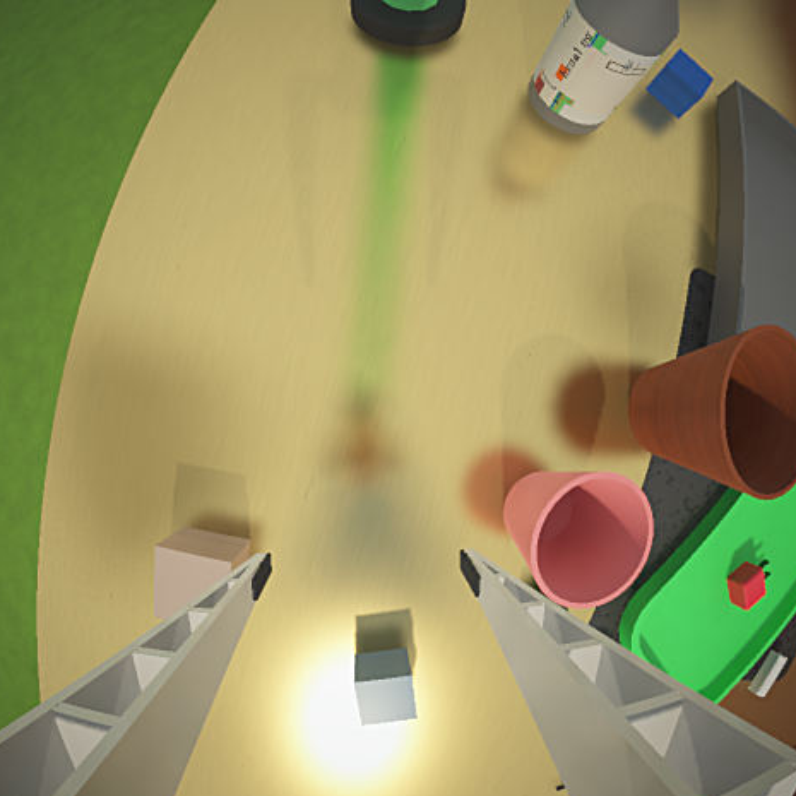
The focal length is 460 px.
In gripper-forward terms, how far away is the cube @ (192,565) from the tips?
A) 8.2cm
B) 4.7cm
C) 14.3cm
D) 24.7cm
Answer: A
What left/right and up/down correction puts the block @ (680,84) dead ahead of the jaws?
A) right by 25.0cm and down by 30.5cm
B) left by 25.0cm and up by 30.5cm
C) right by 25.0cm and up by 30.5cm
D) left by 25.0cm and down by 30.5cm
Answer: C
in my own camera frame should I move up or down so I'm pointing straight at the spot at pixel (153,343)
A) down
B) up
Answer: B
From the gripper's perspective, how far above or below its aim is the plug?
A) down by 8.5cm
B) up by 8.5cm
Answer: A
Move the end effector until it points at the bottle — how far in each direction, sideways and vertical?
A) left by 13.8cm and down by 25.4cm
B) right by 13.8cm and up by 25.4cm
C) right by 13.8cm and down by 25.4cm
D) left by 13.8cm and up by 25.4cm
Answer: B
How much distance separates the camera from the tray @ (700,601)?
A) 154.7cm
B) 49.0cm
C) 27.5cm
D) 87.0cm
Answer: C
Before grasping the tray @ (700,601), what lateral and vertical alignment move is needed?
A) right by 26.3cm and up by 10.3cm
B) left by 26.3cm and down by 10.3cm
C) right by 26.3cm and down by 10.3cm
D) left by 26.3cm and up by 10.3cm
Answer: C
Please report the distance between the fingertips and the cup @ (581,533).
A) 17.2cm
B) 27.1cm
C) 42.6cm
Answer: A
